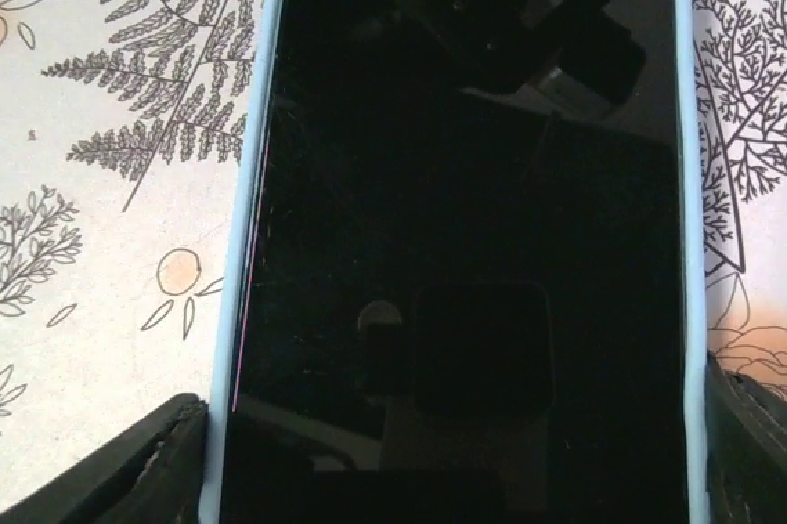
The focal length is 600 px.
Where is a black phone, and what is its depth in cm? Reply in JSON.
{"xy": [451, 360], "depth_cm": 9.7}
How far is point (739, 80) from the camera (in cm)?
11.6
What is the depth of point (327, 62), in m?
0.111
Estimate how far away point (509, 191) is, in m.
0.103
